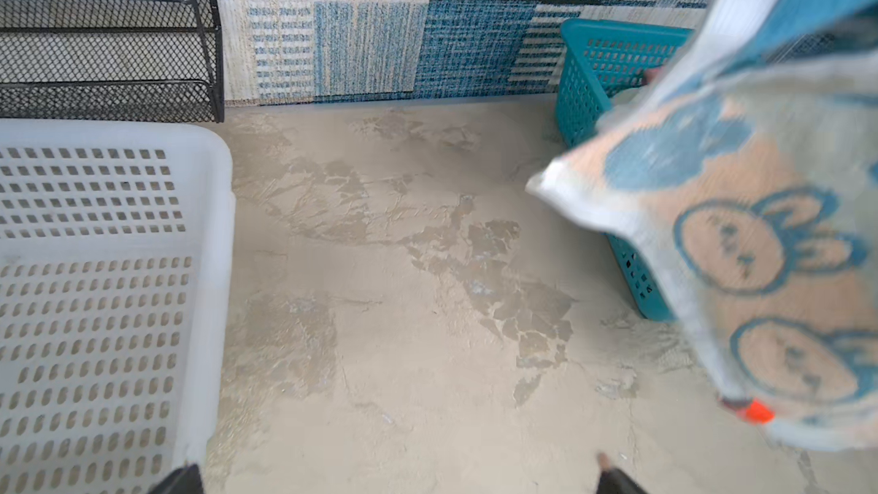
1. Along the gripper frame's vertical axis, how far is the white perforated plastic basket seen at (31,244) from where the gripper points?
8.4 cm down
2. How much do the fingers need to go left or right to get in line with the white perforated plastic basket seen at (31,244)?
29.2 cm left
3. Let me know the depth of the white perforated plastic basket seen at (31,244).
33.3 cm
